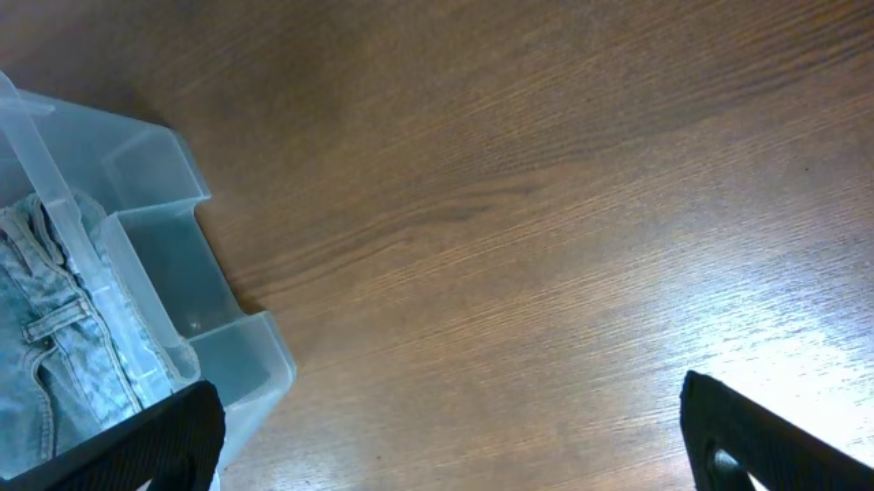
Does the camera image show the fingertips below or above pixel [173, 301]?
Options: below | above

below

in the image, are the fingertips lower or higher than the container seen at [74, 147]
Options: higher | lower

lower

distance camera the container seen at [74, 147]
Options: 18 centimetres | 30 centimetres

30 centimetres

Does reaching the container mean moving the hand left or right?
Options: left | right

left

